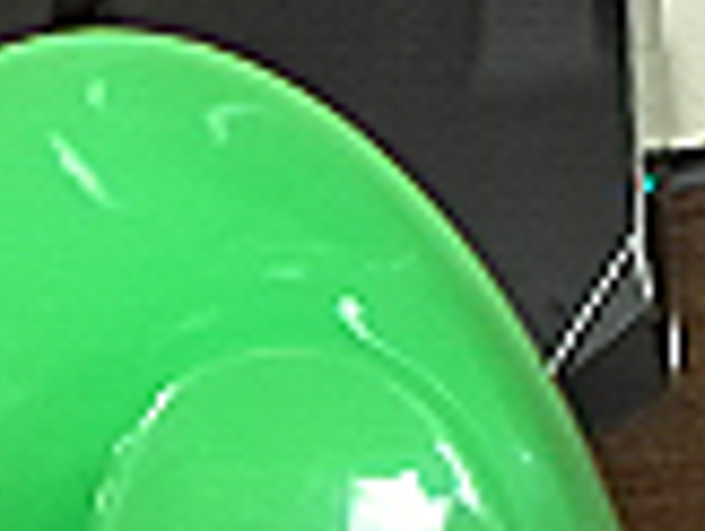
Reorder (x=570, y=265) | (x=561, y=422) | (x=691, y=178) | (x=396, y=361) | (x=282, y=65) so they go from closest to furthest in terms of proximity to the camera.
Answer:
1. (x=561, y=422)
2. (x=396, y=361)
3. (x=570, y=265)
4. (x=282, y=65)
5. (x=691, y=178)

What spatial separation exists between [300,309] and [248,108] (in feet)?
0.157

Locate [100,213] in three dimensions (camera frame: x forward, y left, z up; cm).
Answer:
(18.7, 5.7, 1.2)

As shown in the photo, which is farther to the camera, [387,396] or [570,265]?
[570,265]

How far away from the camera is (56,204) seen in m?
0.188

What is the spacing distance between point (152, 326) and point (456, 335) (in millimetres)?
86

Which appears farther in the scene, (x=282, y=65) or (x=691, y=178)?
(x=691, y=178)

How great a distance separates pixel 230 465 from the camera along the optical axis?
188mm

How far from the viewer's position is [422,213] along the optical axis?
0.144m

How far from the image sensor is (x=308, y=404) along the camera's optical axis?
0.606 feet

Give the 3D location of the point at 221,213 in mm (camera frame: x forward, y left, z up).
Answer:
(179, 28, 11)

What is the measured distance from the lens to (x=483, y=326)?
13.8cm

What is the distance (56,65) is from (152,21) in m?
0.487

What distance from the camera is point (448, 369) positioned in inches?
6.07

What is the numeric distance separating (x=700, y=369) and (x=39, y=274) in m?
0.592

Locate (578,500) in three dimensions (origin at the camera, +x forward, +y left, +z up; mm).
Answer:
(122, -36, -38)

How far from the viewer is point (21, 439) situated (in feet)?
0.645

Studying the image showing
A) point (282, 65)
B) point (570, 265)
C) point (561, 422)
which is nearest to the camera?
point (561, 422)

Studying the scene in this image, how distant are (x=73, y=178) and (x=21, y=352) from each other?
4.5cm

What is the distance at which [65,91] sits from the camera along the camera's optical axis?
0.175 meters

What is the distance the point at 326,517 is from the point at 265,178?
0.252 feet

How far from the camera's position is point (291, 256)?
0.177 meters
